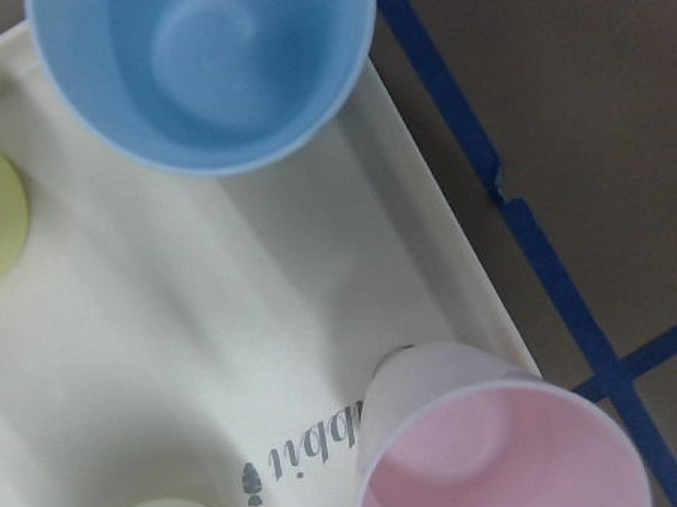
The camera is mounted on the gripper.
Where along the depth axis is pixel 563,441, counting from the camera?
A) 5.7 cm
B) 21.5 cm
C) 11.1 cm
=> B
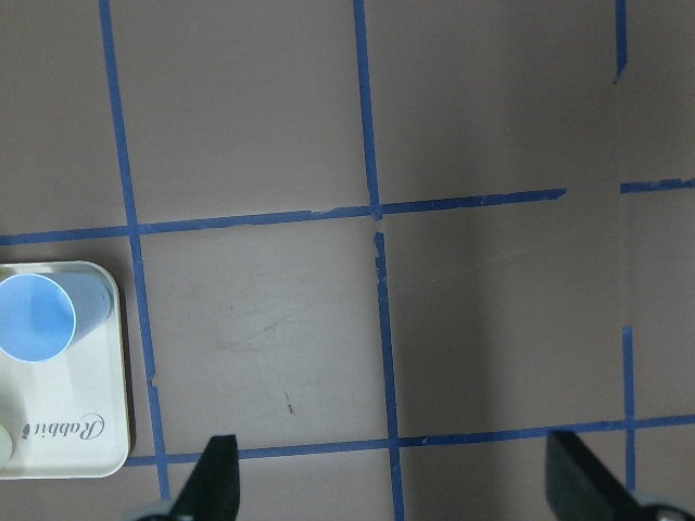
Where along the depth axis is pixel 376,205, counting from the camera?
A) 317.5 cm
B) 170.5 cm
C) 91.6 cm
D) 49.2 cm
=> D
